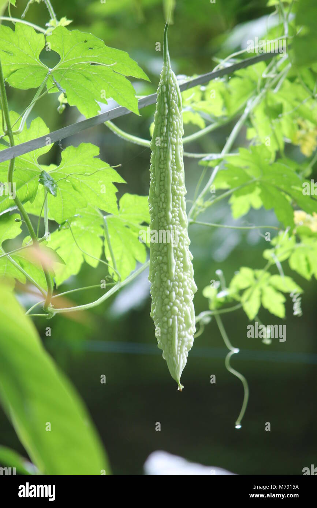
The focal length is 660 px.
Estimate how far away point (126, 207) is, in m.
0.656
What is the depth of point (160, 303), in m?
0.465
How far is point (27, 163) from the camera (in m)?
0.552
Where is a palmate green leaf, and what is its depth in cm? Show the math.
Position in the image: (90, 74)
Opposite edges: (48, 36), (137, 109)
Apparent size = √((137 - 48)² + (109 - 36)²) = 115 px
True size ≈ 9.2 cm
Depth = focal length · true size / apparent size = 660 · 9.2 / 115 = 52.8 cm
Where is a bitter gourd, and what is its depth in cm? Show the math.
Position in the image: (171, 224)
Opposite edges: (166, 24), (179, 389)
Apparent size = √((179 - 166)² + (389 - 24)²) = 365 px
True size ≈ 25.9 cm
Depth = focal length · true size / apparent size = 660 · 25.9 / 365 = 46.8 cm
